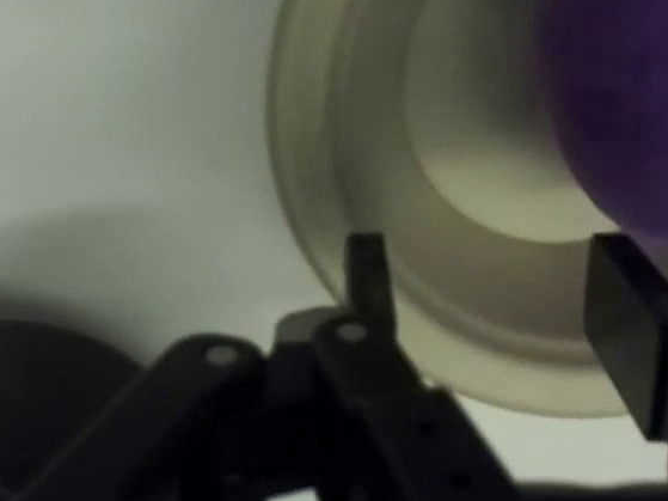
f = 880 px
Is distance camera to the surface at (377, 61) smaller than 10 centimeters?
No.
Checking: how far is the surface at (306, 13) from the shallow beige bowl near (316, 109), in cm?
1.9 centimeters.
i need the depth for the shallow beige bowl near (316, 109)
Measure in cm.
17.8 centimeters.
